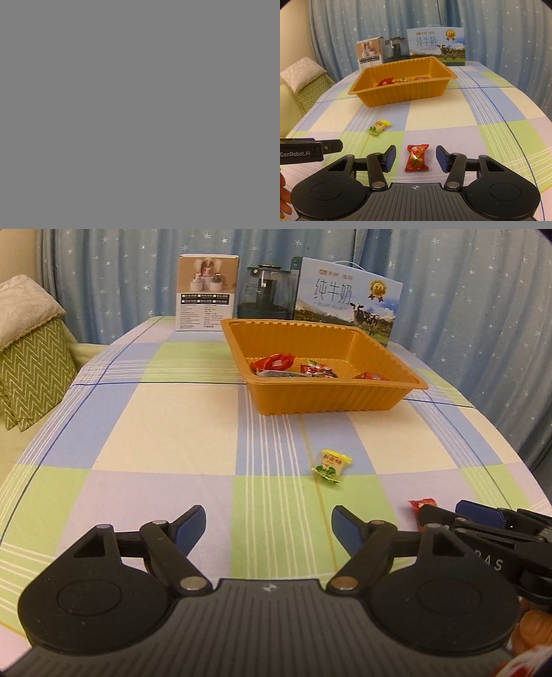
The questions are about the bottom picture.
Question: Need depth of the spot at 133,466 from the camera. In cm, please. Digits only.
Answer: 22.2

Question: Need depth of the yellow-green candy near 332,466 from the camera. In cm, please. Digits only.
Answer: 24.0

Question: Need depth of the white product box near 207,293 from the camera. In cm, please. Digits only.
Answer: 48.5

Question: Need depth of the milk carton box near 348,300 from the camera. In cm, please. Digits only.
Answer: 52.6

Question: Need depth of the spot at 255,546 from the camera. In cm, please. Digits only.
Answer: 18.3

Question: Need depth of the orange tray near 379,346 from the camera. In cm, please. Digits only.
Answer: 39.7

